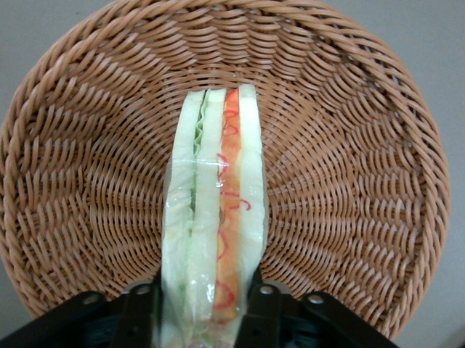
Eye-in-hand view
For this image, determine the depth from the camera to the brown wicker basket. about 21.7 centimetres
